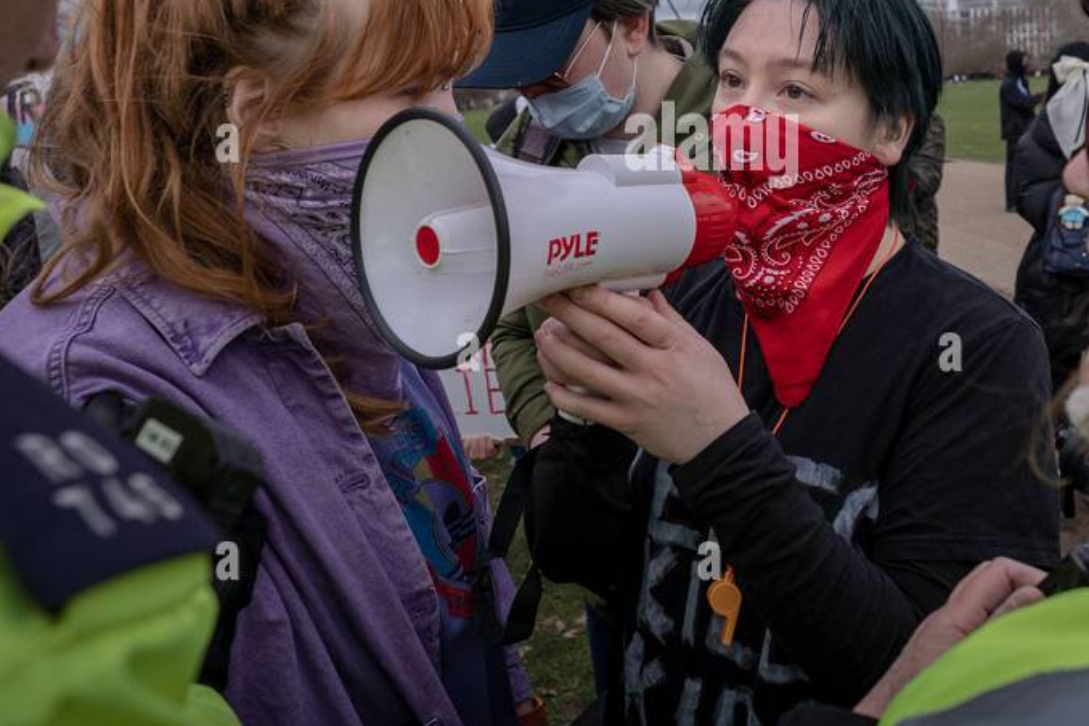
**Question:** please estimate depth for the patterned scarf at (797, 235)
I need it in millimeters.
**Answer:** 1000

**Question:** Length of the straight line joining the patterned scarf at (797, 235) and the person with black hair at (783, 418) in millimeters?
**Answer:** 136

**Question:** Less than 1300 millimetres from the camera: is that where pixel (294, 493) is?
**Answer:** yes

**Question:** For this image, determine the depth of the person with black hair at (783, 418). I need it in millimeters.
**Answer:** 964

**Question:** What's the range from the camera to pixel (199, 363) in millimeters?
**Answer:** 795

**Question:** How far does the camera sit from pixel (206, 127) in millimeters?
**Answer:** 884

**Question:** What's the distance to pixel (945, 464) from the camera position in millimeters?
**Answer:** 895

